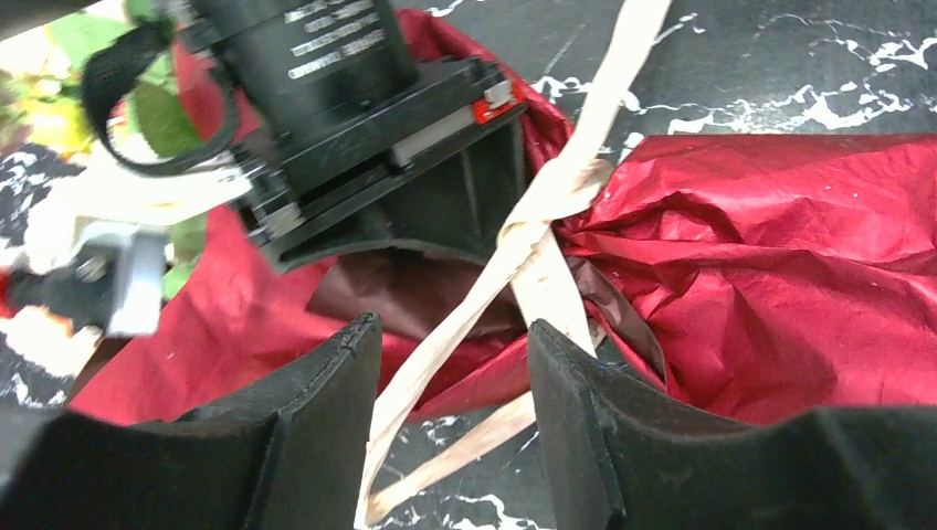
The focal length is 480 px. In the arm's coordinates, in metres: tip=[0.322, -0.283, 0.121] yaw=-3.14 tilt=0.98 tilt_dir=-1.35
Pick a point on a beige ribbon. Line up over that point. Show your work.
Beige ribbon: pixel (525, 265)
Going straight down, the gripper lands at: (496, 320)
Error right in the image ≈ 0.014 m
Error up in the image ≈ 0.022 m
Image right, in the arm's axes = (cos(yaw), sin(yaw)) = (cos(-3.14), sin(-3.14)) = (-1.000, -0.002)
Image up, in the arm's axes = (-sin(yaw), cos(yaw)) = (0.002, -1.000)
Move = error right × image right + error up × image up = 0.014 × (-1.000, -0.002) + 0.022 × (0.002, -1.000) = (-0.014, -0.022) m
New position = tip + move = (0.322, -0.283) + (-0.014, -0.022) = (0.308, -0.305) m
Distance to move = √((-0.014)² + (-0.022)²) = 0.026 m
Lined up to begin with (within 0.02 m)? 0.026 ≥ 0.02, so no
